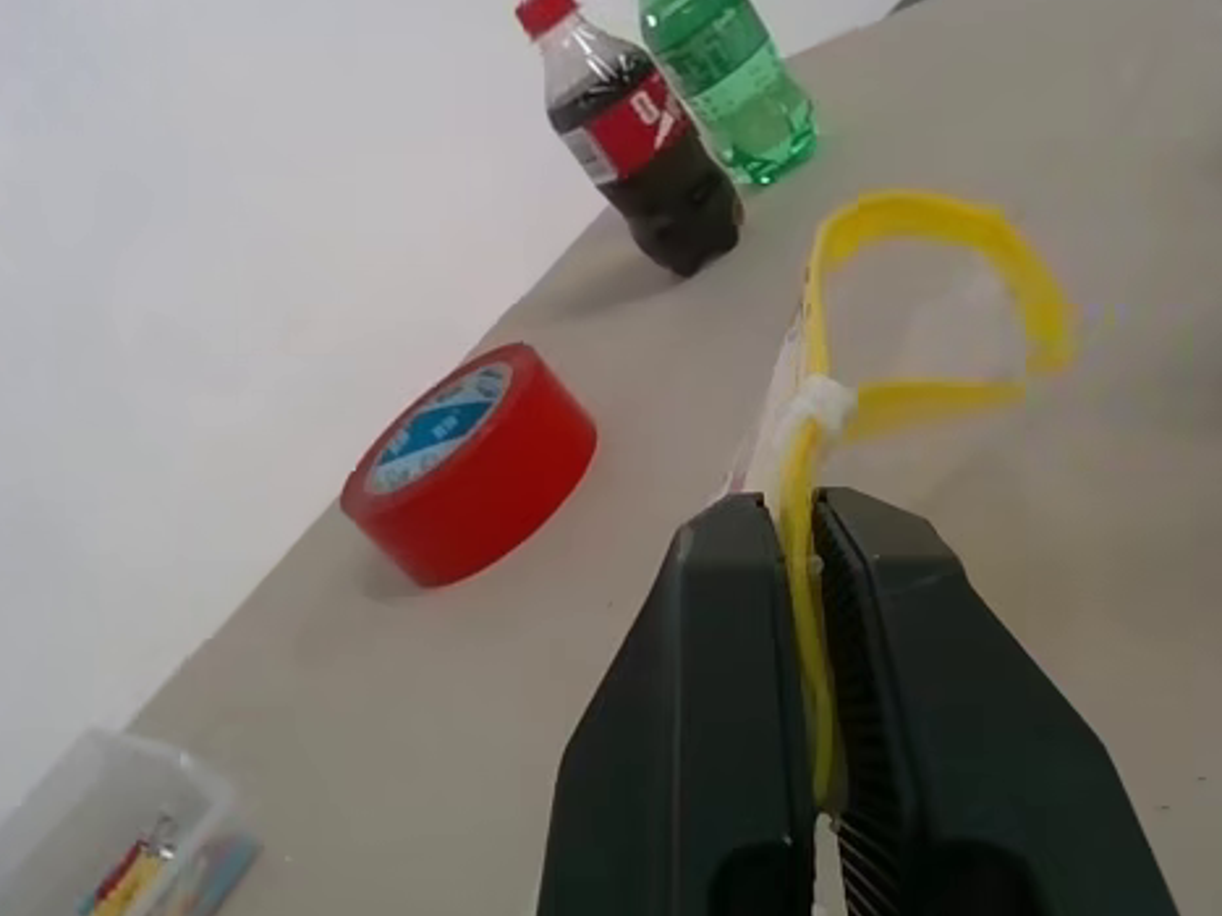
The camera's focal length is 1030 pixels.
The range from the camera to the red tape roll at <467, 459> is 42.7 centimeters.
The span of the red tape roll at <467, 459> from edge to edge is 10.8 centimeters.
